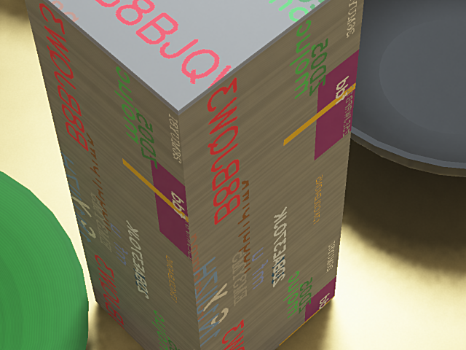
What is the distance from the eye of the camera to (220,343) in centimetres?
48.9

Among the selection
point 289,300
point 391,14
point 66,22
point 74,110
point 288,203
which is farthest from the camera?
point 391,14

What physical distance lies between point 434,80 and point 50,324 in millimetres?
226

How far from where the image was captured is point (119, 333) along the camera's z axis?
547mm

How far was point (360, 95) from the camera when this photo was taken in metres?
0.611

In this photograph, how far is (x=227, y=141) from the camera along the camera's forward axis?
385mm

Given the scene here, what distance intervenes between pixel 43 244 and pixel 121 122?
17.9 cm

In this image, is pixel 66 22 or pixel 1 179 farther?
pixel 1 179

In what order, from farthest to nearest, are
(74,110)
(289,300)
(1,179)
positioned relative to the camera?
(1,179)
(289,300)
(74,110)

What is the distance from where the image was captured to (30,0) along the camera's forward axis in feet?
1.270

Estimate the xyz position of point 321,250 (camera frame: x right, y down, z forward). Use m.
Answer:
(0.036, 0.031, 0.506)

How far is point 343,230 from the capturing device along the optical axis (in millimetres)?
575

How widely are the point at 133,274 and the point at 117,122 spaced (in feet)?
0.346

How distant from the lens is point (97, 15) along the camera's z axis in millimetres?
374

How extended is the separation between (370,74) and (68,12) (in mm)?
272

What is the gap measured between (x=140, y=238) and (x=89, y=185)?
0.092 feet

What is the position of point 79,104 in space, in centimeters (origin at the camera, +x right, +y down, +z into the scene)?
(-5.1, -2.3, 41.2)

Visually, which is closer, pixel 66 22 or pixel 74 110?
pixel 66 22

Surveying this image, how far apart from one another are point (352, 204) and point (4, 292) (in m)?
0.166

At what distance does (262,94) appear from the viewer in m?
0.383

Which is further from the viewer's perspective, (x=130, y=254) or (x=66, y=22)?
(x=130, y=254)

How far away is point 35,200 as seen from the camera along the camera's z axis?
568mm

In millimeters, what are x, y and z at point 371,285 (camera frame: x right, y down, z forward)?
(62, 50, 558)
